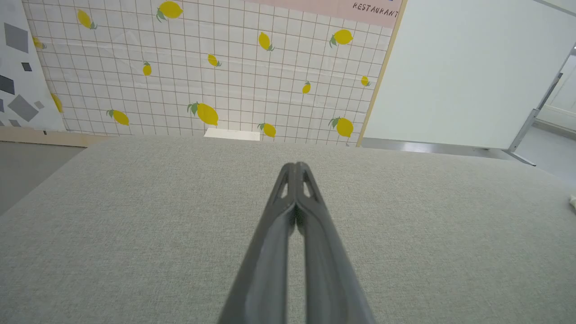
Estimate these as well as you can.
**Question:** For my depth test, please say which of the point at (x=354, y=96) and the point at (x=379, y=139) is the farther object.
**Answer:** The point at (x=379, y=139).

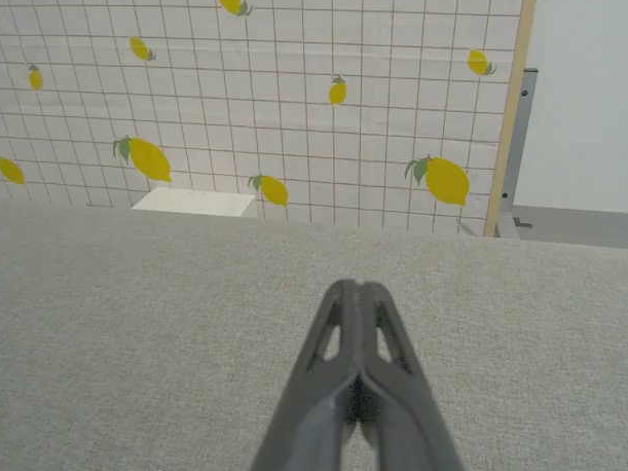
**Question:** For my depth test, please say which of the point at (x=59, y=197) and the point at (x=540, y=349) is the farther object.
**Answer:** The point at (x=59, y=197).

